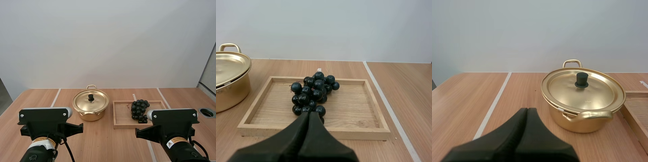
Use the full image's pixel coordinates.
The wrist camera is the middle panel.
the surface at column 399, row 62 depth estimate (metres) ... 0.49
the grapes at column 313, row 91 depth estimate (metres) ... 0.25
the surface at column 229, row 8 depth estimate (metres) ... 0.39
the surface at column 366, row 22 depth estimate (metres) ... 0.41
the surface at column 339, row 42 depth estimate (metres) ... 0.45
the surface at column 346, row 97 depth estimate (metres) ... 0.32
